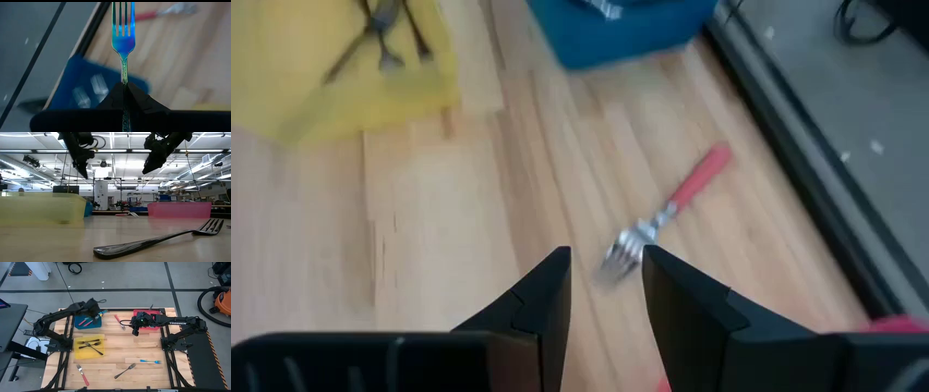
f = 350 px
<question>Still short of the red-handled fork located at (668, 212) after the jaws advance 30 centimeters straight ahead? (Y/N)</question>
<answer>N.</answer>
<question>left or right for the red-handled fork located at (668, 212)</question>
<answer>Right.</answer>
